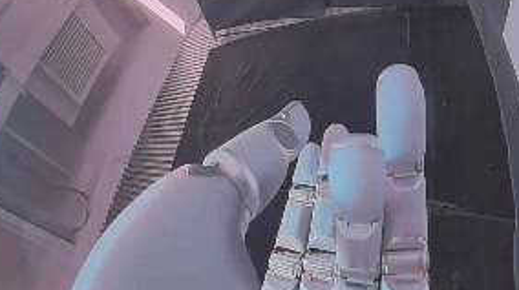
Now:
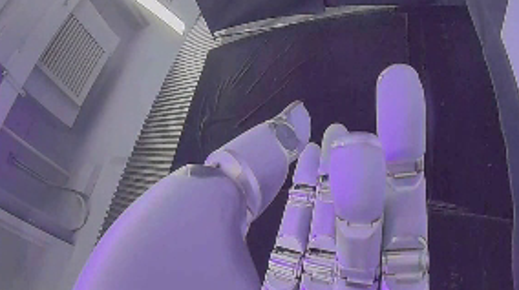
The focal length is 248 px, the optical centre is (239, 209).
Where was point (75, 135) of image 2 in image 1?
[76, 135]
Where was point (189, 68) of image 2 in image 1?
[188, 68]
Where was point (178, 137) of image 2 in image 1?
[179, 137]
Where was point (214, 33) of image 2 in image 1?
[215, 33]
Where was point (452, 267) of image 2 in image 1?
[452, 267]
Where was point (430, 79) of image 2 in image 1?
[431, 79]
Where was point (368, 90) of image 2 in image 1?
[368, 90]
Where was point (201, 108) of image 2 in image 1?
[202, 108]
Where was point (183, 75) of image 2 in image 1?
[183, 75]
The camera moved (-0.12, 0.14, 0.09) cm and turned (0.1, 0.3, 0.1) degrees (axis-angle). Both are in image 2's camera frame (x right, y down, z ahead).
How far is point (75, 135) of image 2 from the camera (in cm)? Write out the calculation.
Match in image 1: (76, 135)
Lens distortion: too large to triangulate
Depth ≈ 133.7 cm
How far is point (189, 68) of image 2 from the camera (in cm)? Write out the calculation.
Match in image 1: (188, 68)
Lens distortion: too large to triangulate
Depth ≈ 125.7 cm
